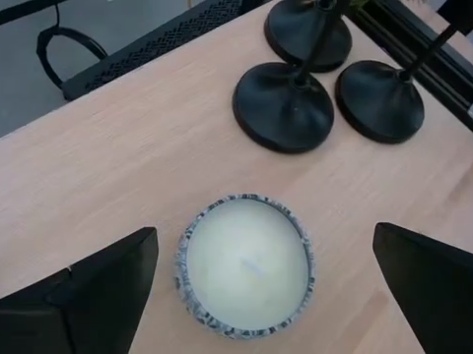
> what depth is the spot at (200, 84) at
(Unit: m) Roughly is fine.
0.20m
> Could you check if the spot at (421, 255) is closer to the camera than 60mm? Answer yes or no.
No
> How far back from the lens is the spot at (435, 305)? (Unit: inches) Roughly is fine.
3in
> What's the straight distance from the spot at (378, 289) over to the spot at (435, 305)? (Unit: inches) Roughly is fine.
4in
